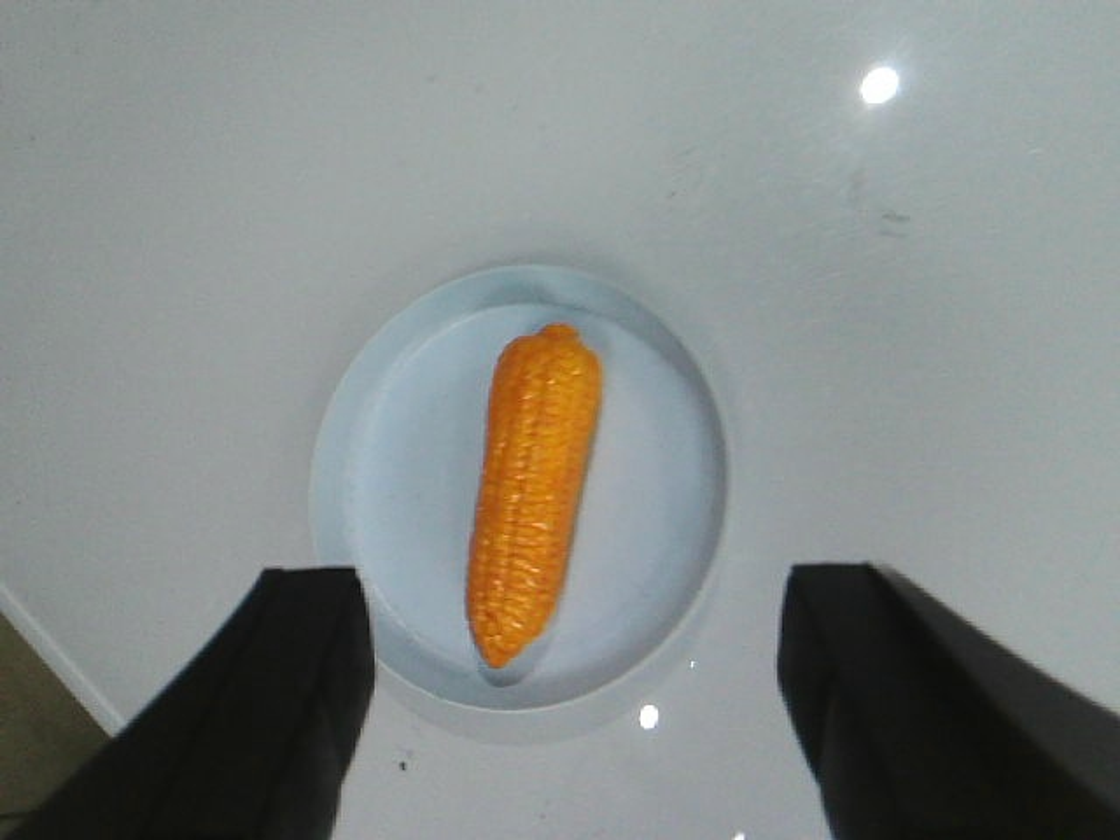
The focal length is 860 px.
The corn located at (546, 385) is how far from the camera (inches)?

13.3 in.

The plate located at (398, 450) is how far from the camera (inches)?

15.5 in.

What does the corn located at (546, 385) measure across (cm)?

4.0 cm.

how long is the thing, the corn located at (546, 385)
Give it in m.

0.135 m.

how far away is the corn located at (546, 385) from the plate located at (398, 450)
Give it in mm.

93 mm.

